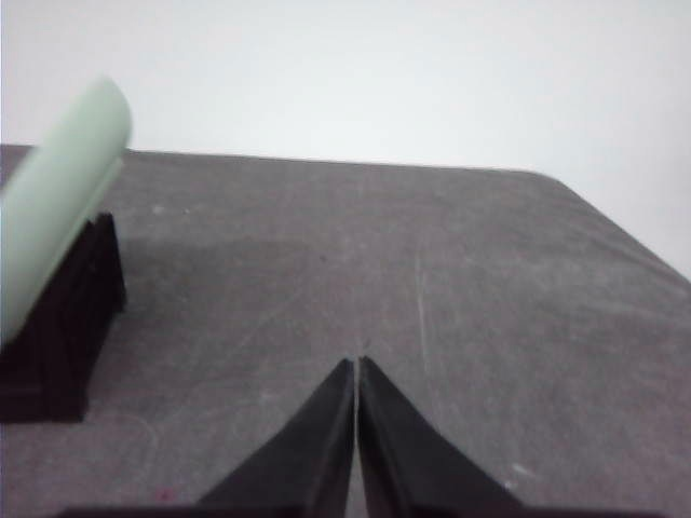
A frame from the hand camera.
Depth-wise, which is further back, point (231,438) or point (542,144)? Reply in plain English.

Point (542,144) is the more distant one.

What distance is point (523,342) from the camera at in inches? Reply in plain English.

The depth is 15.2 in.

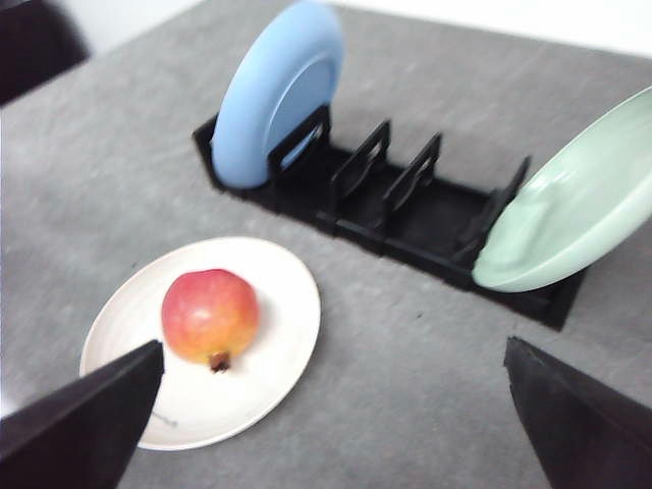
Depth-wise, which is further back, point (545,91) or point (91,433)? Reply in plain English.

Point (545,91) is the more distant one.

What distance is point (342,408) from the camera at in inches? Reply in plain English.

The depth is 14.1 in.

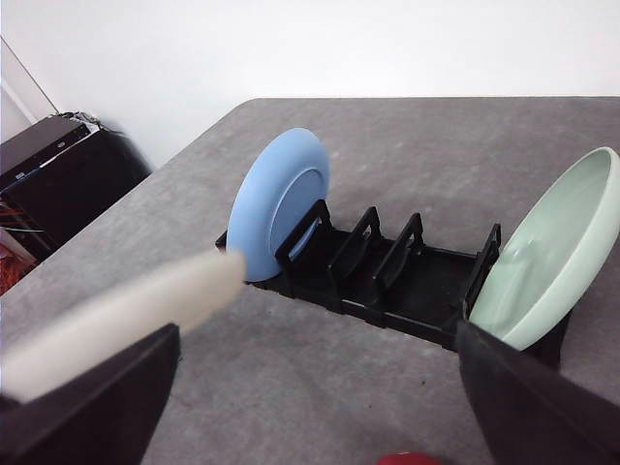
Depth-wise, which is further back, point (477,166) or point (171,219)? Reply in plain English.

Point (171,219) is the more distant one.

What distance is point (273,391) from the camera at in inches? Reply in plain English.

The depth is 18.3 in.

